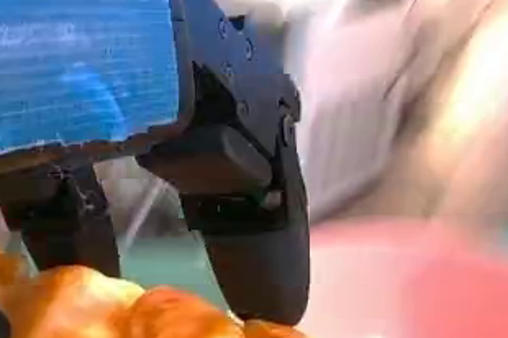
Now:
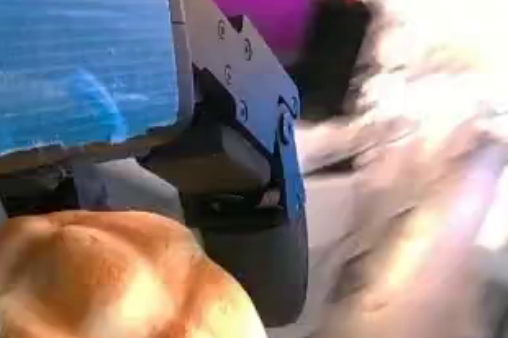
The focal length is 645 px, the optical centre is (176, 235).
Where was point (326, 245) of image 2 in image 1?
[385, 80]
